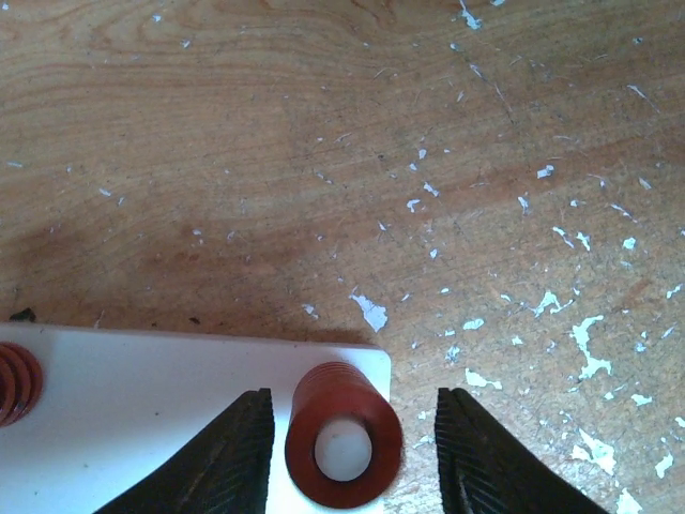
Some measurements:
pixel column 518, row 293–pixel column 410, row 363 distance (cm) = 5.5
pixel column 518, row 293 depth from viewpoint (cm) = 17.9
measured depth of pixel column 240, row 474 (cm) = 7.5
